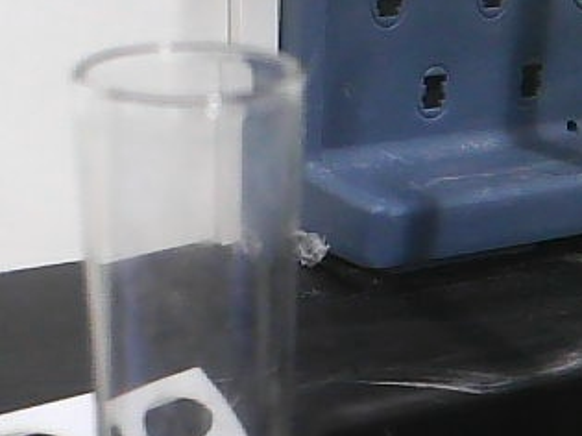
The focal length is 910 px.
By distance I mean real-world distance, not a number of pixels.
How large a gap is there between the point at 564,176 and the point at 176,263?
472mm

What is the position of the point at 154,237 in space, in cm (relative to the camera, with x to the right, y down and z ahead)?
(-1.3, 0.2, 8.3)

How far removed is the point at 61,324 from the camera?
0.449 metres

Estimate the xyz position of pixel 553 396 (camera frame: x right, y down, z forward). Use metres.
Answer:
(0.115, 0.080, 0.417)

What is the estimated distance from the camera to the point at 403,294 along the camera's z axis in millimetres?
486

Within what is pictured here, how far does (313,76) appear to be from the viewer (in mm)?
530

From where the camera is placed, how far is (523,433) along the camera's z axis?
1.357ft

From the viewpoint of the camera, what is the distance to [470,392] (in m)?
0.403

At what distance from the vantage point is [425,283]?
1.634ft

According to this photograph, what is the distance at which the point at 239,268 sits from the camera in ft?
0.284

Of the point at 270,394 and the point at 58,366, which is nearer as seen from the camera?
the point at 270,394

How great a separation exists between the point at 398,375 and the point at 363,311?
6.3cm

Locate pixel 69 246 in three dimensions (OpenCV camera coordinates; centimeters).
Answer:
(-13.0, 1.7, 52.6)

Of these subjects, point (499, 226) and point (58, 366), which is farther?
point (499, 226)

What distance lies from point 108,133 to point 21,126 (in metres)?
0.433

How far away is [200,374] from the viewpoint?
89 millimetres

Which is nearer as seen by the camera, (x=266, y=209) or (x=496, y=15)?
(x=266, y=209)

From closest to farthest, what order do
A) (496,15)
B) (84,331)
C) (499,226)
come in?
(84,331), (499,226), (496,15)

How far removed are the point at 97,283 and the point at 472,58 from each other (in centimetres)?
51.5

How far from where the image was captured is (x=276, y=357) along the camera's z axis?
0.089 m

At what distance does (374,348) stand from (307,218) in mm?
117

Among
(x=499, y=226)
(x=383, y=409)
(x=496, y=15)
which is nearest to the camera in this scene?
(x=383, y=409)

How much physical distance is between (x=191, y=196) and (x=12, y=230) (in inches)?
17.70
